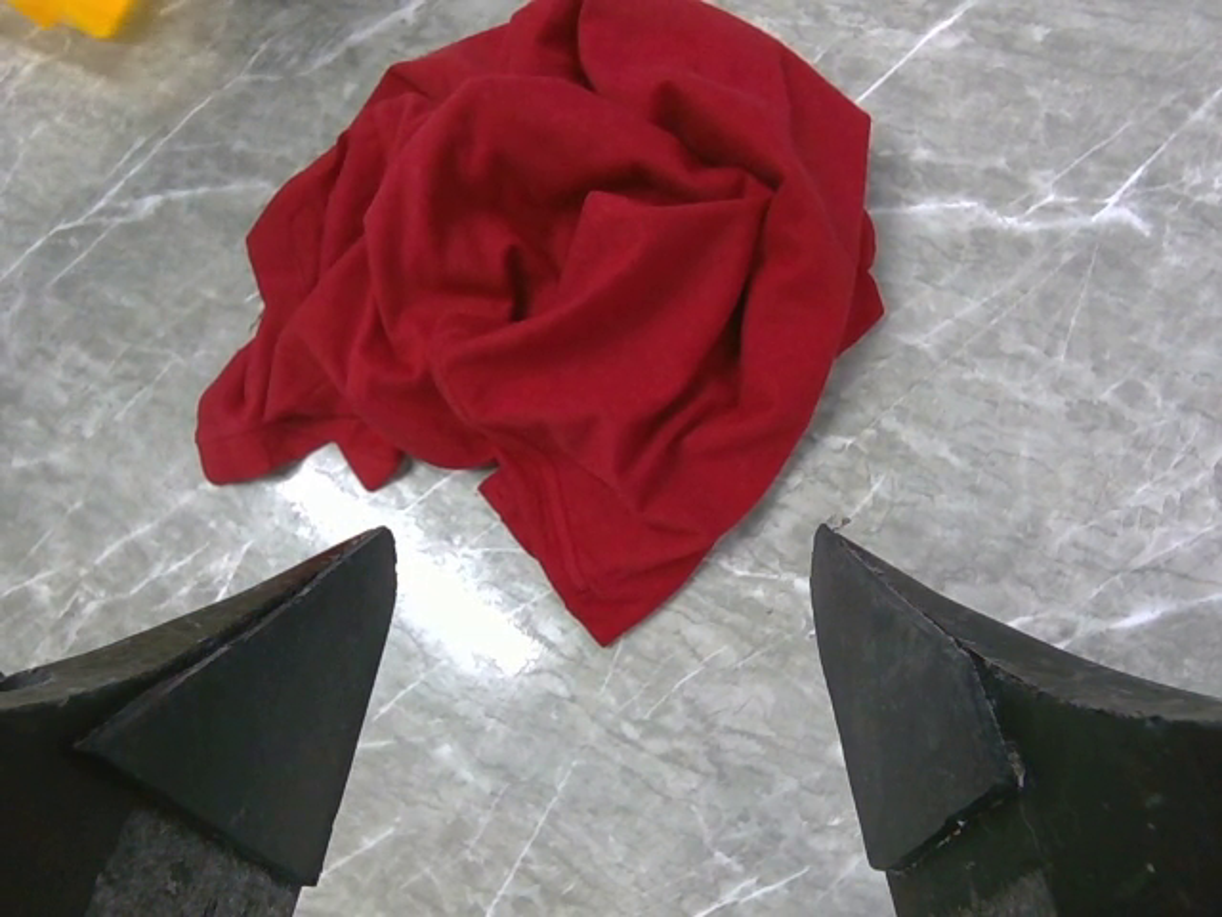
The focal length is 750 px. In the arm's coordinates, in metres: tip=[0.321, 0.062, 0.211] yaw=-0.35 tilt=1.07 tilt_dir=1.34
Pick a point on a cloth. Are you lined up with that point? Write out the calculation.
Cloth: at (569, 266)
Going straight down, the gripper lands at: (710, 573)
Error right in the picture ≈ -0.048 m
Error up in the picture ≈ 0.123 m
Picture right, in the arm's axes = (cos(yaw), sin(yaw)) = (cos(-0.35), sin(-0.35)) = (0.939, -0.343)
Picture up, in the arm's axes = (-sin(yaw), cos(yaw)) = (0.343, 0.939)
Move = error right × picture right + error up × picture up = -0.048 × (0.939, -0.343) + 0.123 × (0.343, 0.939) = (-0.003, 0.132) m
Target = tip + move = (0.321, 0.062) + (-0.003, 0.132) = (0.318, 0.194) m
Length of the move = √((-0.003)² + 0.132²) = 0.132 m
Lined up (within 0.02 m)? 0.132 ≥ 0.02, so no
